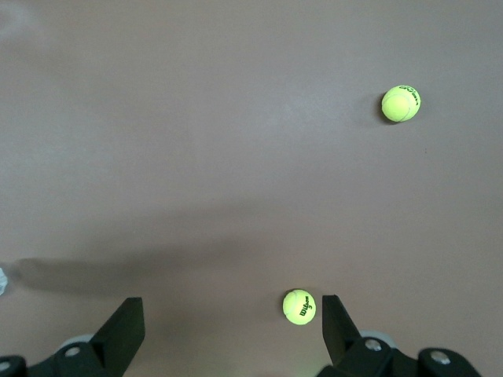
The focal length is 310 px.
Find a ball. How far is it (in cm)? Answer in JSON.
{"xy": [402, 100], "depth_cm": 54.9}
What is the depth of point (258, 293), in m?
0.670
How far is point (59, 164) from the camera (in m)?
0.648
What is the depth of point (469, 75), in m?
0.589
